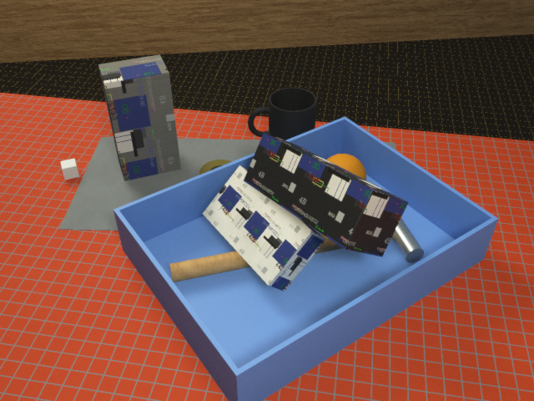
viewer distance to the mug seen at (287,119): 0.917 m
distance from camera to the block seen at (69,169): 0.895 m
deeper of the box seen at (141,115) and the spot at (429,46): the spot at (429,46)
Euclidean the box seen at (141,115)–the mug seen at (287,119): 0.235 m
